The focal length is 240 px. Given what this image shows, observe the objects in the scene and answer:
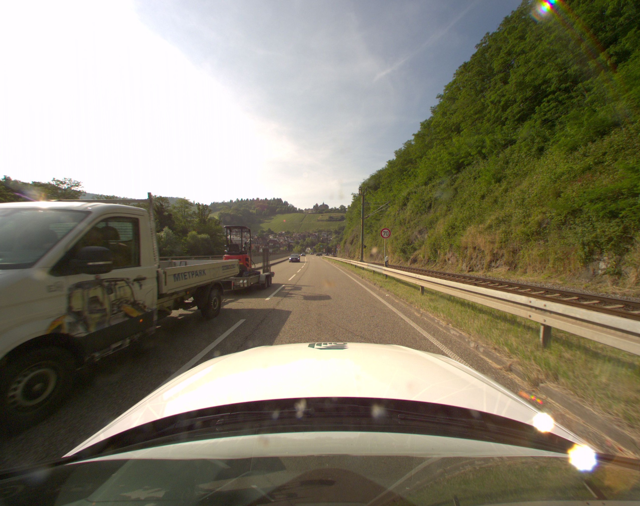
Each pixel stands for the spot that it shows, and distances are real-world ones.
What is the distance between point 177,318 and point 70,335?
1789mm

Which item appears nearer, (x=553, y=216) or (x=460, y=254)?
(x=553, y=216)

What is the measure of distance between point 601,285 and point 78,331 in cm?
1601

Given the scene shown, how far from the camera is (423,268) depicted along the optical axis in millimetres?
22378

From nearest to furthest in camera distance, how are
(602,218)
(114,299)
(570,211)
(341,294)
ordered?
(114,299) < (341,294) < (602,218) < (570,211)

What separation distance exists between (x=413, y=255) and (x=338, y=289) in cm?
2323

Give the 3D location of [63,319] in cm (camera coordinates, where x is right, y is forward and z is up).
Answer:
(-299, 274, -76)

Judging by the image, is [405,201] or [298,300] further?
[405,201]

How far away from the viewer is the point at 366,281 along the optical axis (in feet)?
41.2

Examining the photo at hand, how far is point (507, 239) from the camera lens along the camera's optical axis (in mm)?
15830

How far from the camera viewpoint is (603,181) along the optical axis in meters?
11.0

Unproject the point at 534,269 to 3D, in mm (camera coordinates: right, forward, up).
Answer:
(12052, 13761, -1042)

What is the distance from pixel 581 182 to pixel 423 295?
39.5ft

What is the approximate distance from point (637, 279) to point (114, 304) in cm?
1562

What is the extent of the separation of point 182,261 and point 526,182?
21.6m

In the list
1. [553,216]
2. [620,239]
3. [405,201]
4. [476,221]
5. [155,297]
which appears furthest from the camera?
[405,201]

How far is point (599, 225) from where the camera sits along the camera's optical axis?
34.7 ft

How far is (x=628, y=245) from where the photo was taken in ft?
31.7

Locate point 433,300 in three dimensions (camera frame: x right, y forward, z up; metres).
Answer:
(2.75, 6.05, -1.22)

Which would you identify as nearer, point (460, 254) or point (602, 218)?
point (602, 218)

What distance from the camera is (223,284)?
649cm

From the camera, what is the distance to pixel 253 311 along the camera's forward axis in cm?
635

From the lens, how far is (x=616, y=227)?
9.86 metres
